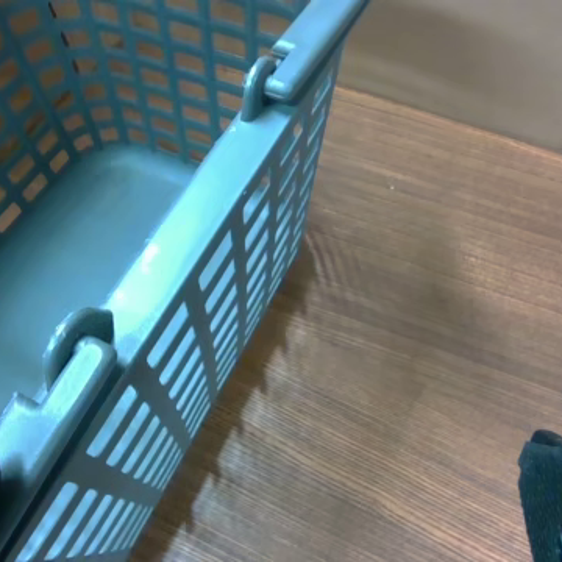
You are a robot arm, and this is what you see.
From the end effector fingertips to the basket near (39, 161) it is 42 cm.
